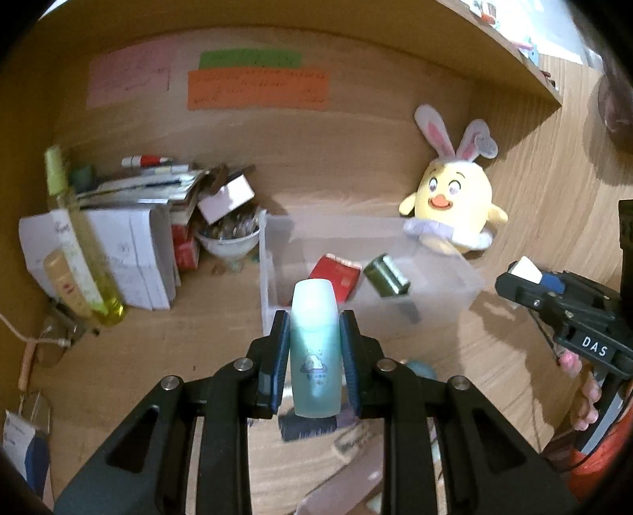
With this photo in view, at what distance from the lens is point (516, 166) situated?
1.021ft

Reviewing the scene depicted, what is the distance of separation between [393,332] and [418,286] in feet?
0.388

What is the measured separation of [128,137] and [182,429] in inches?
15.24

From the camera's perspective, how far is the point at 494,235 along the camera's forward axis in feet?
1.274

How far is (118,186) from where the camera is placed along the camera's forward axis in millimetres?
211

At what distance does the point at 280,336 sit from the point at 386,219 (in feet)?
0.951

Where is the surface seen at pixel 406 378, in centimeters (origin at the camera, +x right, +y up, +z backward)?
(2.9, -3.9, -6.9)

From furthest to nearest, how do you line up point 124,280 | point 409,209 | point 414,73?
point 409,209 → point 414,73 → point 124,280

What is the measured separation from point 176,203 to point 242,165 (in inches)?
5.41

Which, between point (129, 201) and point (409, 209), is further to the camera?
point (409, 209)

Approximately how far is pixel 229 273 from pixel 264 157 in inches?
7.21

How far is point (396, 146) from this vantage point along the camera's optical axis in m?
0.400

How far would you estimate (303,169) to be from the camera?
1.251ft

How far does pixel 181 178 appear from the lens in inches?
9.26

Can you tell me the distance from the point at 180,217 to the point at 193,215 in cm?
4.6

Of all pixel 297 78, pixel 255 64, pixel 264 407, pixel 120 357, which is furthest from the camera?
pixel 297 78

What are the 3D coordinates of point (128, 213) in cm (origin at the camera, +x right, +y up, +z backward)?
(-18.0, 4.2, -18.2)

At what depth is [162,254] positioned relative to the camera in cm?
23.5

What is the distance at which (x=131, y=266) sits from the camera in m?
0.214

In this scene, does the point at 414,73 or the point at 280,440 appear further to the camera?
the point at 414,73

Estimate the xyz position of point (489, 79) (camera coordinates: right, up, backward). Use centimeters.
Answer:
(32.0, 32.8, -27.7)

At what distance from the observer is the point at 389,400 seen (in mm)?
63
